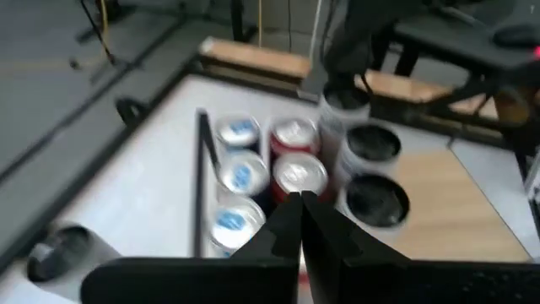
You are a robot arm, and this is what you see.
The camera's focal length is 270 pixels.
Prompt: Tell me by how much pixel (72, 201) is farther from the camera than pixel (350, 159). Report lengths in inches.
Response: 6.9 inches

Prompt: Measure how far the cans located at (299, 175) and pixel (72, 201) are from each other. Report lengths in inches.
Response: 15.5 inches

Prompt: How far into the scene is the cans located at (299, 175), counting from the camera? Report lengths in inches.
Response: 11.1 inches

